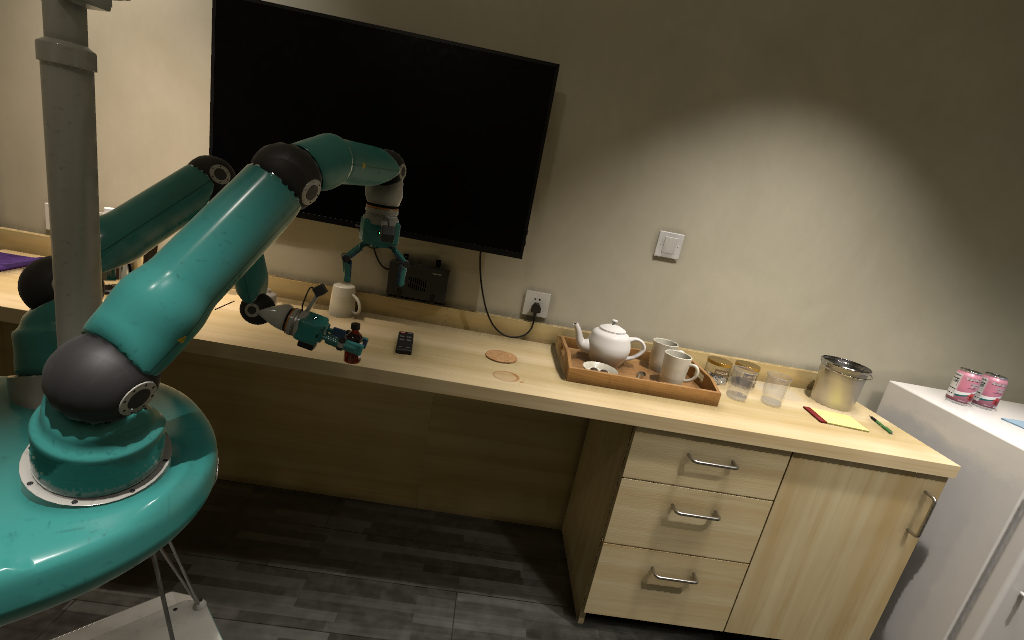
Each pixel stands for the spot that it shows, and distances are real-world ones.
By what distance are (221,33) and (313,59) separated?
0.255m

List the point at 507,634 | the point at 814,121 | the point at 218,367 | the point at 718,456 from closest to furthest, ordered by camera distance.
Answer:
the point at 718,456
the point at 507,634
the point at 814,121
the point at 218,367

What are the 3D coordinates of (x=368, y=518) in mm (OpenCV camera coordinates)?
(-527, 729, 1793)

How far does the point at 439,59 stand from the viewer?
4.540 ft

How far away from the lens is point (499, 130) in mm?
1438

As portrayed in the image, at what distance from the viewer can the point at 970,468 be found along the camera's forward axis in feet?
4.634

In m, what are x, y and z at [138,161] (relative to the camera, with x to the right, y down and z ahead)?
(-1.187, -0.504, 1.551)

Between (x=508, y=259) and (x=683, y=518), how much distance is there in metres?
0.960

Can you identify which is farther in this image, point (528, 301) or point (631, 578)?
point (528, 301)

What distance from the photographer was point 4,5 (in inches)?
56.21

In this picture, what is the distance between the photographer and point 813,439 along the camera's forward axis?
1.342m

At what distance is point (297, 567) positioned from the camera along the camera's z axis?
5.012 ft

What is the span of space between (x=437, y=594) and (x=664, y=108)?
168.4cm

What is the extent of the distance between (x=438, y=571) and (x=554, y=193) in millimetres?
1306

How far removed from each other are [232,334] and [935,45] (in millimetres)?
2231

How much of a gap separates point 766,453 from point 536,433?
77.1 cm

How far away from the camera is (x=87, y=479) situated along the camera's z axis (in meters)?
0.587

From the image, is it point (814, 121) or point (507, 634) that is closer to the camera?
point (507, 634)

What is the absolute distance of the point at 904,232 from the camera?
1.657 metres

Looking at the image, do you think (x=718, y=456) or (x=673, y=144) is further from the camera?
(x=673, y=144)

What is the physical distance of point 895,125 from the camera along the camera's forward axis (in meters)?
1.563

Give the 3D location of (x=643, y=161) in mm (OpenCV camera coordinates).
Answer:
(425, -513, 1579)

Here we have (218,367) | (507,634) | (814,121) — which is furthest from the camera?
(218,367)
